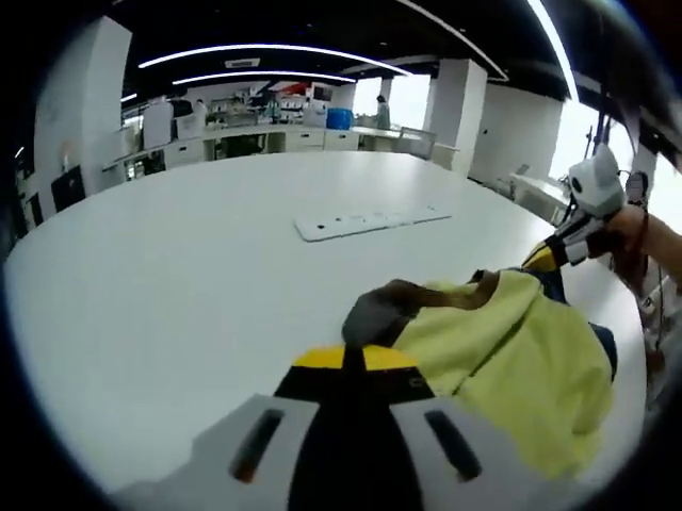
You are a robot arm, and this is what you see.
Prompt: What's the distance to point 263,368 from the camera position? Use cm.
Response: About 13.8 cm

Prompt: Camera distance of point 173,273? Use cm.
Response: About 19.9 cm

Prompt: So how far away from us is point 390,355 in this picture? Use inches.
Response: About 4.0 in

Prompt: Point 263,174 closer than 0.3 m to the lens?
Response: Nope

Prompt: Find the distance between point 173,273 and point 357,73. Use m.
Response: About 7.976 m

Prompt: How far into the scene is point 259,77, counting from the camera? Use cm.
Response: About 472.8 cm

